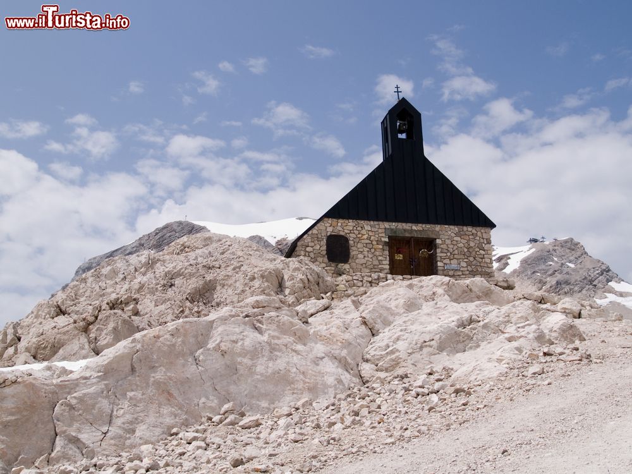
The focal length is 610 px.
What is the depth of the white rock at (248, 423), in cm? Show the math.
Opposite edges: (237, 425), (261, 420)
Physical size ≈ 34.9 cm
Apparent size = √((261 - 237)² + (425 - 420)²) = 25 px
Distance from the camera = focal length · physical size / apparent size = 610 · 34.9 / 25 = 851.6 cm
